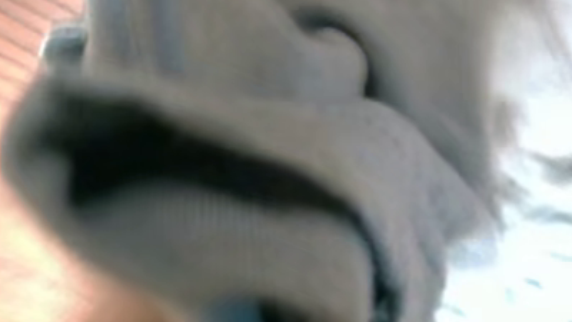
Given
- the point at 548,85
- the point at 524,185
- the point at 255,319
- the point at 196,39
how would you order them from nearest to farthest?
the point at 255,319
the point at 196,39
the point at 548,85
the point at 524,185

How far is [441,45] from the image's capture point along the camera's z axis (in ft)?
0.507

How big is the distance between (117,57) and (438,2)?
10.3 centimetres

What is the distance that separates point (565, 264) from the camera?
221mm

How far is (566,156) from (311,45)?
11.5 cm

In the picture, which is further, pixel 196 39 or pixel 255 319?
pixel 196 39

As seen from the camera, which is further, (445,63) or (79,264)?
(79,264)

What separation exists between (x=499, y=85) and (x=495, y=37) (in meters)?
0.019

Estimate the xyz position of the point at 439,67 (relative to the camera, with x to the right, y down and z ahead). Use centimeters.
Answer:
(5.3, -3.2, 15.9)

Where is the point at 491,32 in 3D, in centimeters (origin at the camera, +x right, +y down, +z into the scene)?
(6.8, -4.3, 15.2)

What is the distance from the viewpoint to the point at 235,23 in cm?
14.4

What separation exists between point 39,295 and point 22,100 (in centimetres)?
9.5

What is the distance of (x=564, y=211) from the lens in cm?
20.2

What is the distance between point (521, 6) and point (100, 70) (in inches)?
5.34

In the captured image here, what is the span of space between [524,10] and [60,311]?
0.222 metres

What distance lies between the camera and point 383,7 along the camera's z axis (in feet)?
0.479

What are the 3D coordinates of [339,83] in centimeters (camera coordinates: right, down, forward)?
(1.8, -2.7, 15.8)

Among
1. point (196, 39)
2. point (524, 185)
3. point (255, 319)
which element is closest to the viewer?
point (255, 319)

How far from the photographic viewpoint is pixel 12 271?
0.196m

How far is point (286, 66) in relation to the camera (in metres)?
0.152

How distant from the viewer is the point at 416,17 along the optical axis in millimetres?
148

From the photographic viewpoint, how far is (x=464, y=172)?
0.186m
